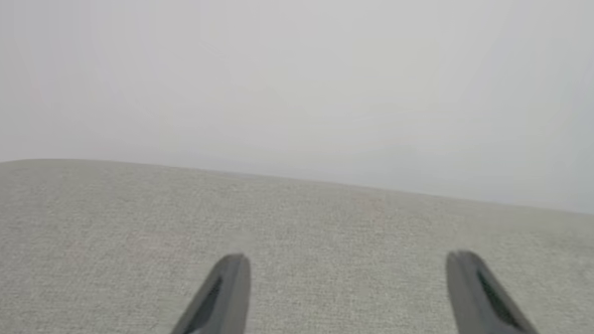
Does the camera see the surface at x=554, y=230 from a shorter distance than the surface at x=111, y=140?
yes
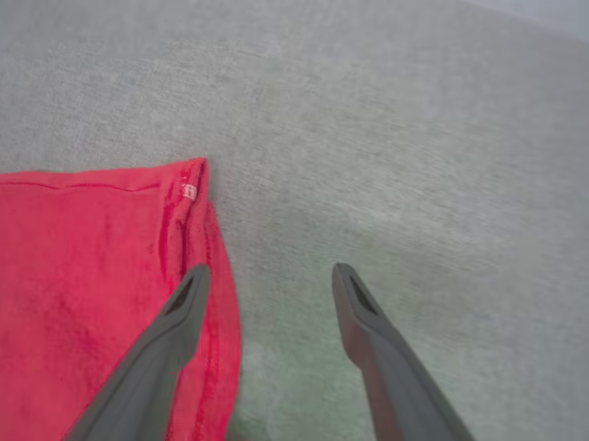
Does the camera see the surface at x=247, y=92 from a shorter distance than the surface at x=52, y=248?
no
